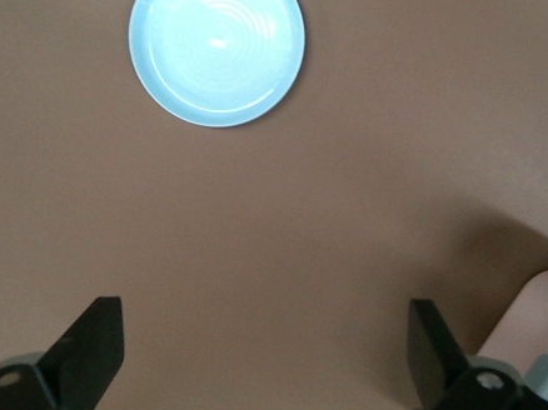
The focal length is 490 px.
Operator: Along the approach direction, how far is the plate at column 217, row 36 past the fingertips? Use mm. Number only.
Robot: 371
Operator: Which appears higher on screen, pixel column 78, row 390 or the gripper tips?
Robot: the gripper tips
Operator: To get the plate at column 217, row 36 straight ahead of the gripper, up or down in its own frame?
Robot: up
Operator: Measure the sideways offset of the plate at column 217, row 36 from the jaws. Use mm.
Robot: left by 75
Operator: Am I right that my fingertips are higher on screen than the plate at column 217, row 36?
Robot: no
